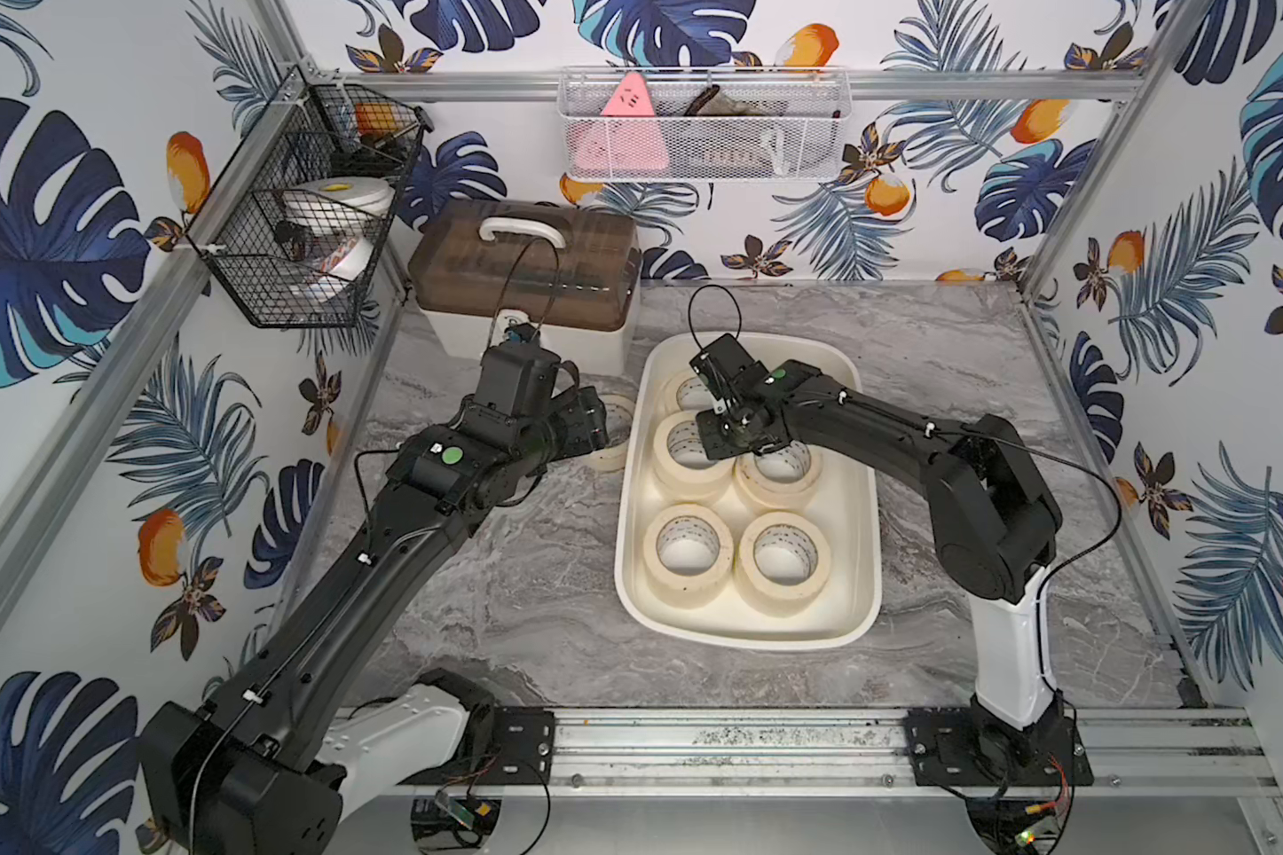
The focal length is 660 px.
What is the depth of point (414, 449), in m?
0.523
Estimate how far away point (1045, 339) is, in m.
1.216
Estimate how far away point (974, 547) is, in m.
0.523
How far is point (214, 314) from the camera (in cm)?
78.1
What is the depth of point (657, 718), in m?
0.786
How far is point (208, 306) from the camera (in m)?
0.776
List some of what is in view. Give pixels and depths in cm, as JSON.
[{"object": "white item in basket", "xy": [345, 215], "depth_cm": 81.9}, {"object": "black wire basket", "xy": [298, 237], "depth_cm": 95.8}, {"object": "pink triangular item", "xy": [627, 139], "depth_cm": 88.6}]
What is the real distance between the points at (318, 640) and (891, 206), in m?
1.025
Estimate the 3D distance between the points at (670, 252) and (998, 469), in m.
0.767
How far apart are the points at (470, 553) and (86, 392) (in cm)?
46.6
